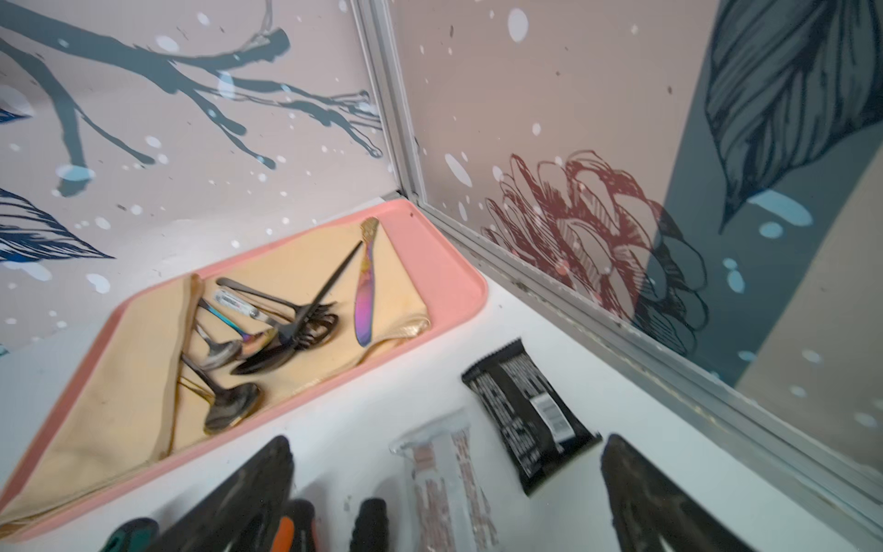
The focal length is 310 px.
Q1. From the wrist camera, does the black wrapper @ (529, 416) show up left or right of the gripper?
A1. right

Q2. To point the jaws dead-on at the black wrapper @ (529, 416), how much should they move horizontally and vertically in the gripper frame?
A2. right: 0.055 m, down: 0.074 m

